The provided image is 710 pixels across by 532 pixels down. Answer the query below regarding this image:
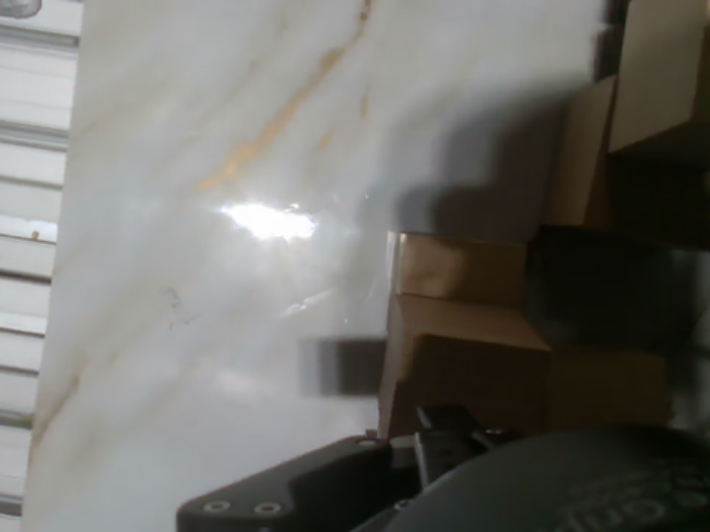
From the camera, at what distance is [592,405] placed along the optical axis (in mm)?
283

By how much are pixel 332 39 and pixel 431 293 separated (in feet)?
0.434

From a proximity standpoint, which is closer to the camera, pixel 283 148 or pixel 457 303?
pixel 457 303

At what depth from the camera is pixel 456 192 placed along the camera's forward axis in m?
0.325

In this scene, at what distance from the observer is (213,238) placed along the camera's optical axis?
0.322 meters

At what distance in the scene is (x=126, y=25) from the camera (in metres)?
0.314

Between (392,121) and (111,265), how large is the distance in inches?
6.00

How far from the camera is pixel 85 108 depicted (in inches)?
12.43

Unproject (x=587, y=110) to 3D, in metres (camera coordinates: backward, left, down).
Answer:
(-0.292, -0.099, -0.067)

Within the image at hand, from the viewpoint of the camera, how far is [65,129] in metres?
0.317

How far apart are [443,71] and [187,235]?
145 millimetres

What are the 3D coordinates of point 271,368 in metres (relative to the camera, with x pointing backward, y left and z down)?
(-0.326, 0.041, 0.050)

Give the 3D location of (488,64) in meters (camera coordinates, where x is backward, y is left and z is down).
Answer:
(-0.321, -0.063, -0.096)

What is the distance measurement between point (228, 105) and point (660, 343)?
238 mm

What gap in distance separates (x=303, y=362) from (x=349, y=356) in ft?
0.074

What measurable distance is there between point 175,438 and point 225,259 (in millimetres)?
92

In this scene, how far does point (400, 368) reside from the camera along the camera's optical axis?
0.229 m

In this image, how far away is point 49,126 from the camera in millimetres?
316

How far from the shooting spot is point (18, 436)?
325 millimetres

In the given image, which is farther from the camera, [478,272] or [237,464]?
[237,464]
